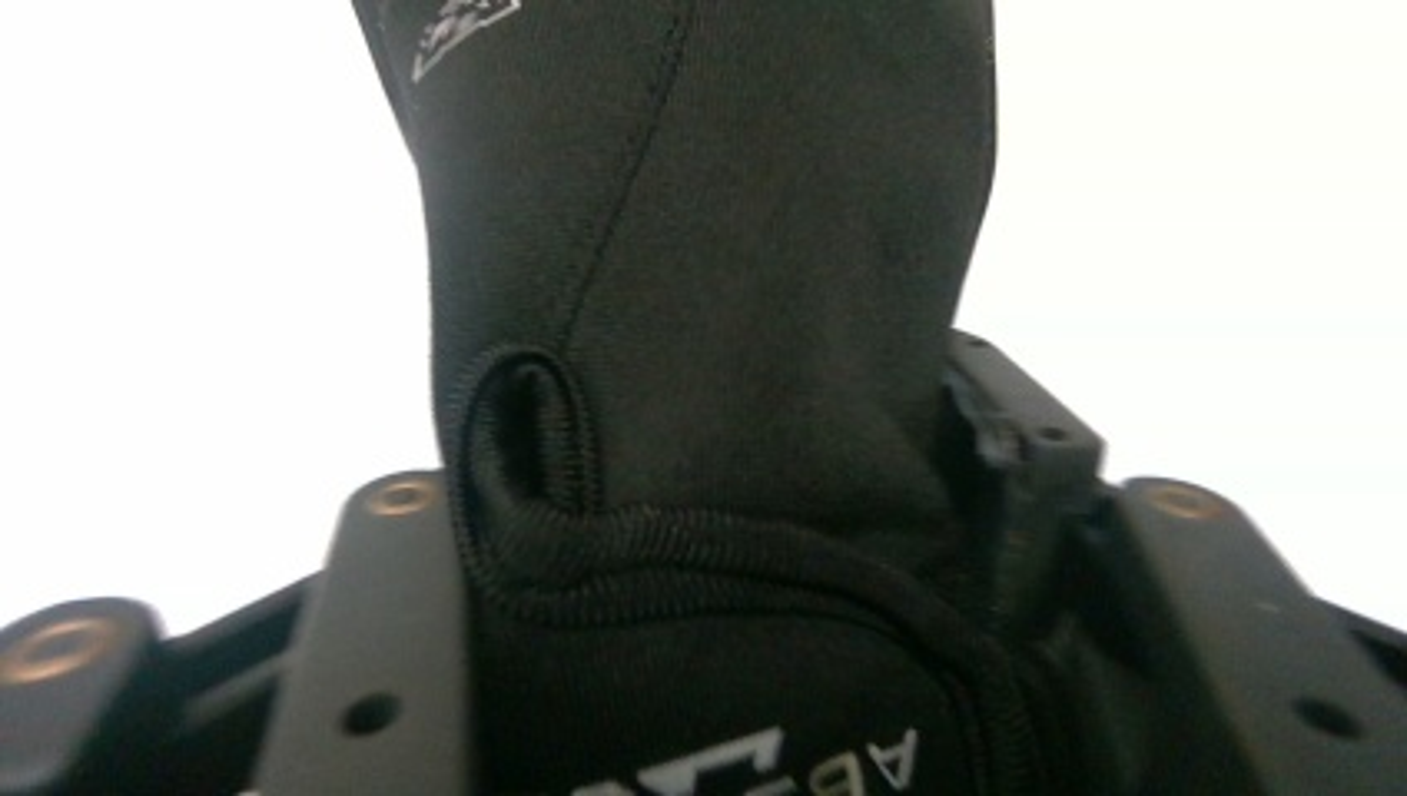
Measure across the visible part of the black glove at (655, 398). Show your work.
Physical size: about 5.8 cm
Edge pixels: (434, 413), (941, 379)
Apparent size = sqrt((941 - 434)^2 + (413 - 379)^2) = 508 px
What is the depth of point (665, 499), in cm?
7.3
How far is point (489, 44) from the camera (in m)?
0.072
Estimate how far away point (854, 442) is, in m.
0.077
